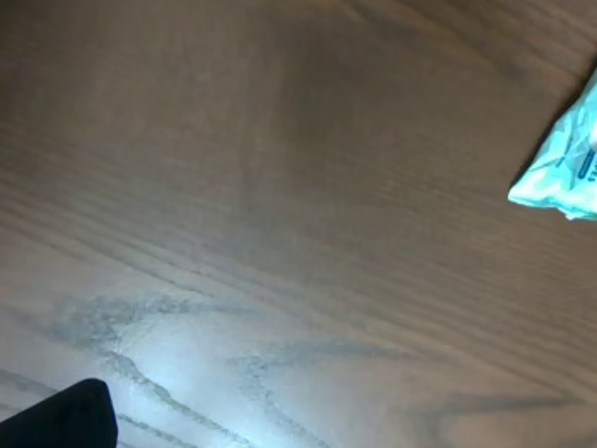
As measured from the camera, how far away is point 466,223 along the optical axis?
328mm

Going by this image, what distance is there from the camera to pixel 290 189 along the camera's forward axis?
0.32 metres

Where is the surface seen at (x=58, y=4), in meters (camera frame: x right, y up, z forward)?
(-0.129, 0.120, 0.315)

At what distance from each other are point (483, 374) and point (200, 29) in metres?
0.27

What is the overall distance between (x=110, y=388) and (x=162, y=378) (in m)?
0.03

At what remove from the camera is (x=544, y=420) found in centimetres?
33.6

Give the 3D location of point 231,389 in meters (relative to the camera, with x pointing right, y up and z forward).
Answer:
(-0.038, -0.097, 0.327)

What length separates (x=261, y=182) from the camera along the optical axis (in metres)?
0.32

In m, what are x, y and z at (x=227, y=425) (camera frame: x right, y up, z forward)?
(-0.040, -0.117, 0.328)

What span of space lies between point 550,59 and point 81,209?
0.963 feet

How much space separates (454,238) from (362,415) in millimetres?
122

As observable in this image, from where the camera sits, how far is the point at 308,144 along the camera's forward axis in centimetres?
32.3

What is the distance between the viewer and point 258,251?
325mm

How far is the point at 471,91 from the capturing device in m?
0.33

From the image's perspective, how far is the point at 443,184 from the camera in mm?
327

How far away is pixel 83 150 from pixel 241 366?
15.0 centimetres

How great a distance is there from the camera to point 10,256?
0.32 meters

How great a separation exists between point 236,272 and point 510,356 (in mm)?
179
